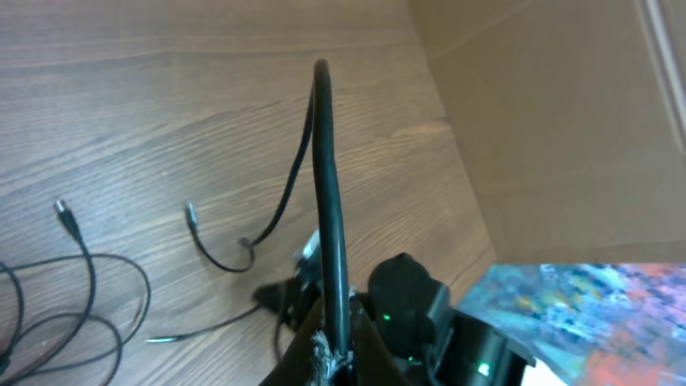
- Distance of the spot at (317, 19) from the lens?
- Approximately 70.2 cm
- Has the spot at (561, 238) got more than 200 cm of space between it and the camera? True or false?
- False
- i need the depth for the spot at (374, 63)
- Approximately 78.9 cm
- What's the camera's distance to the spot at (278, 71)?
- Approximately 61.7 cm
